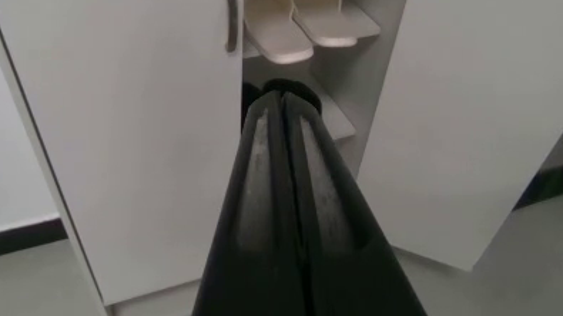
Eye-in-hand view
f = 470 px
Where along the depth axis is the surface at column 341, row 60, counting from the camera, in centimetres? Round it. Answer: 87
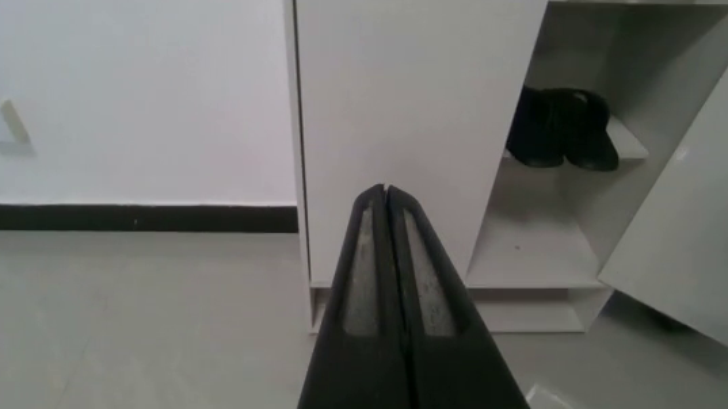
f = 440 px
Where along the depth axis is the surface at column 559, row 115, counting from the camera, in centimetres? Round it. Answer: 72
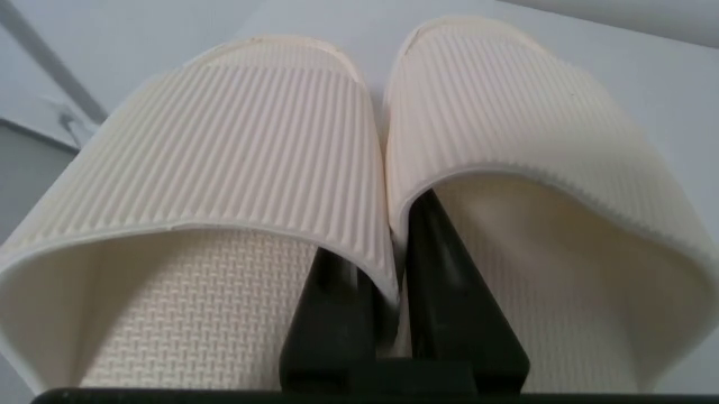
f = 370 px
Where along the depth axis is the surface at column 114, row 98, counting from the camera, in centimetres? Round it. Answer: 60
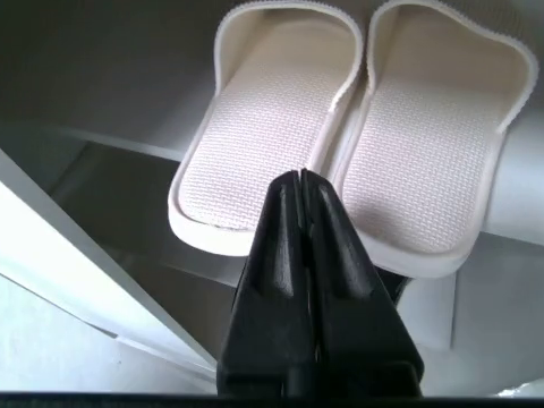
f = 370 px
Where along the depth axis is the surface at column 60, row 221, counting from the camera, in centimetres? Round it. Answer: 27
